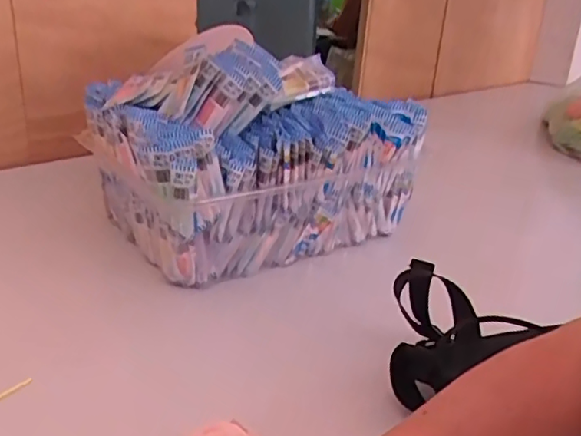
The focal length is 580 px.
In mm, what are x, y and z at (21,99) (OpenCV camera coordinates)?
(-505, -223, 1079)

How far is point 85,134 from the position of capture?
82.5 centimetres

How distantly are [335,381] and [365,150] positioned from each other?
348 mm

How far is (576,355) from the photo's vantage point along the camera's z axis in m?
0.35

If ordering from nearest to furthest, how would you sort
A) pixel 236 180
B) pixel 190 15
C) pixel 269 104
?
pixel 236 180
pixel 269 104
pixel 190 15

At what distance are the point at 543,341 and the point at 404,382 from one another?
178 millimetres

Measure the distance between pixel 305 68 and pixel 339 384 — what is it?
0.46m

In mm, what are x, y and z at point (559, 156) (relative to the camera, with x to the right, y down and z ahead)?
(628, -144, 1355)

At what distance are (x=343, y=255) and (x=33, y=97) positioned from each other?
679mm

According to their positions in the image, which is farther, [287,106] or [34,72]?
[34,72]

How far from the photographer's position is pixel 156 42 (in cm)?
116.7

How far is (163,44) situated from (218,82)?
0.54 metres

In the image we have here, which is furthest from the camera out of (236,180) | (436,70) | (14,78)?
(436,70)

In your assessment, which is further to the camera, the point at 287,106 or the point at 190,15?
the point at 190,15

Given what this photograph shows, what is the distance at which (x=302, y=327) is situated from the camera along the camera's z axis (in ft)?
2.69

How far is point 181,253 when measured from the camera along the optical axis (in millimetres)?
672

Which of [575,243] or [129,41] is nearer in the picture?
[129,41]

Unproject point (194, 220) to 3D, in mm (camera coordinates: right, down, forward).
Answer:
(-108, 3, 651)

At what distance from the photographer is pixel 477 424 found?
34.0 cm

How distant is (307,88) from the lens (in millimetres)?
774

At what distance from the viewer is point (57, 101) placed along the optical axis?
3.635ft

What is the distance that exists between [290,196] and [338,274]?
0.539ft

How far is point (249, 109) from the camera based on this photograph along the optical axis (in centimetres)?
73.1
